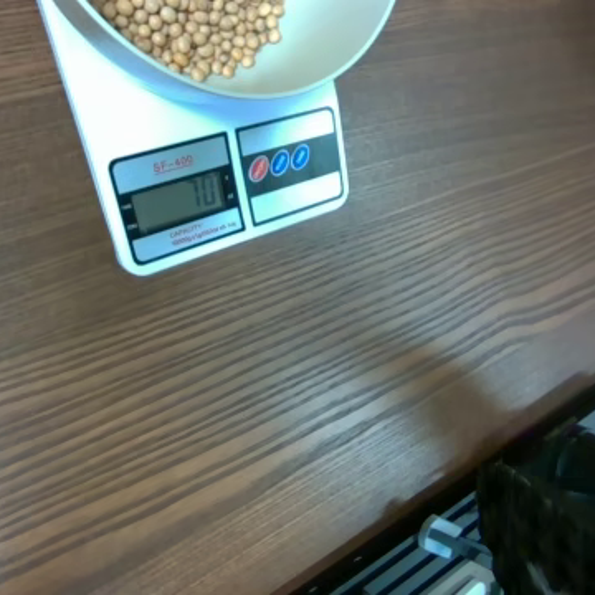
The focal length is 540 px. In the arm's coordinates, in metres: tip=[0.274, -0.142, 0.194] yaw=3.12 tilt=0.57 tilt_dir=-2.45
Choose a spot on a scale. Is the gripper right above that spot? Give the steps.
Scale: at (218, 171)
Going straight down, the gripper lands at: (69, 327)
Offset right in the picture ≈ 0.077 m
Offset up in the picture ≈ 0.085 m
Picture right, in the arm's axes = (cos(yaw), sin(yaw)) = (cos(3.12), sin(3.12)) = (-1.000, 0.022)
Picture up, in the arm's axes = (-sin(yaw), cos(yaw)) = (-0.022, -1.000)
Move = offset right × picture right + offset up × picture up = 0.077 × (-1.000, 0.022) + 0.085 × (-0.022, -1.000) = (-0.079, -0.083) m
New position = tip + move = (0.274, -0.142) + (-0.079, -0.083) = (0.195, -0.225) m
Length of the move = √((-0.079)² + (-0.083)²) = 0.115 m
Lined up (within 0.02 m)? 0.115 ≥ 0.02, so no
